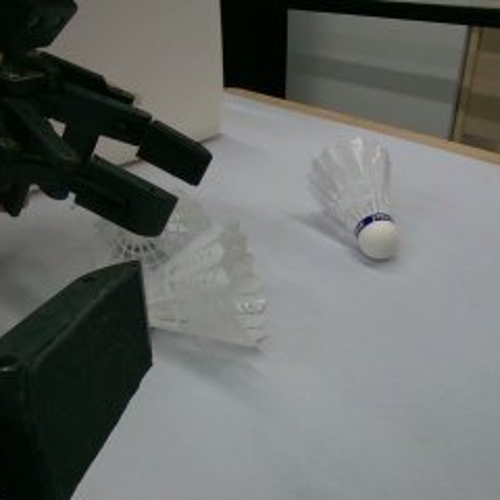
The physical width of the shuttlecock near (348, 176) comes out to 4.5 cm.
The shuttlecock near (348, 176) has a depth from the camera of 29.9 cm.
